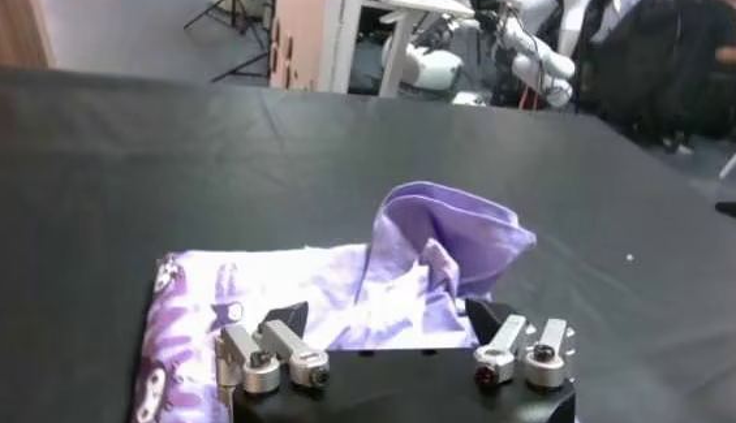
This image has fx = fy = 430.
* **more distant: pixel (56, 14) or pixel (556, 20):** Pixel (56, 14)
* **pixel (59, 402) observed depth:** 0.24 m
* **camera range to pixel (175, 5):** 3.14 m
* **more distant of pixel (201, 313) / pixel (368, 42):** Pixel (368, 42)
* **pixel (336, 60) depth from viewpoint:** 1.34 m
